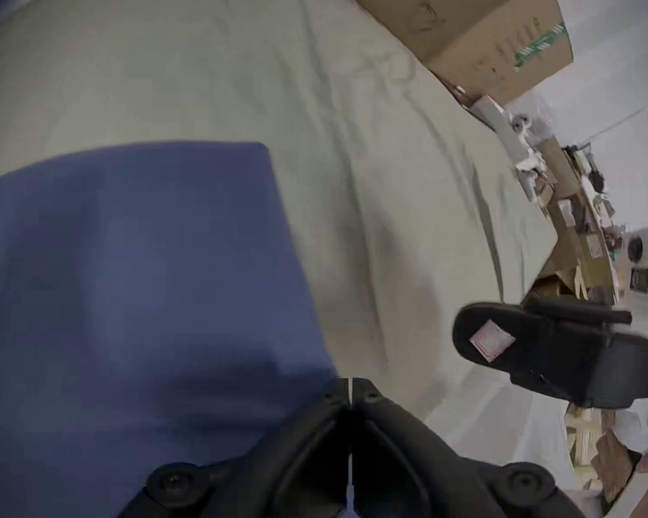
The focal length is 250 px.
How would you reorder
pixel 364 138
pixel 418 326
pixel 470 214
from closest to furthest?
pixel 418 326
pixel 364 138
pixel 470 214

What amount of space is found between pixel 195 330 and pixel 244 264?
0.039 metres

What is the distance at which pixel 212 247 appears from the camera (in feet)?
0.375

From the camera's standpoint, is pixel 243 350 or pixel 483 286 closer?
pixel 243 350

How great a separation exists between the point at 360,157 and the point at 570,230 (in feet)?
3.665

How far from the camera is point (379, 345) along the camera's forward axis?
143 millimetres

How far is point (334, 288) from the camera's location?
142 mm

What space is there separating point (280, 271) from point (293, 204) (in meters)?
0.046

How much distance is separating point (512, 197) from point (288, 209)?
1.663 ft

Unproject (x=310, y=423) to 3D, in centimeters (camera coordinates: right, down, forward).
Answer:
(-0.6, 5.4, 7.1)

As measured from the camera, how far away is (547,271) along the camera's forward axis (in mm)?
767

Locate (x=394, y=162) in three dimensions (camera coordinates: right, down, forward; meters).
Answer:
(0.065, -0.093, 0.222)

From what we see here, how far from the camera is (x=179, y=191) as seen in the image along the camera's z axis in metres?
0.116

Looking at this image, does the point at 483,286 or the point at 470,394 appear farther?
the point at 483,286

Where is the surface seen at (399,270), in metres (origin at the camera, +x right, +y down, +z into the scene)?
(0.054, 0.008, 0.173)

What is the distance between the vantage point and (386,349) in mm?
144

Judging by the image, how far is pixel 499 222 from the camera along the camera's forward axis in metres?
0.314

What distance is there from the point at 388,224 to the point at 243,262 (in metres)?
0.113

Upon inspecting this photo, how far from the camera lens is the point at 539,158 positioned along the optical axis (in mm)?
793

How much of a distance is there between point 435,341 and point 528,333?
7.9 cm

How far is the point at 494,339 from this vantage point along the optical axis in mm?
109

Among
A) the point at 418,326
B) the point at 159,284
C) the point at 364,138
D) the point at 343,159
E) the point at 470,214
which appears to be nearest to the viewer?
the point at 159,284

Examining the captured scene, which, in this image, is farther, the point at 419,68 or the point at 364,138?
the point at 419,68
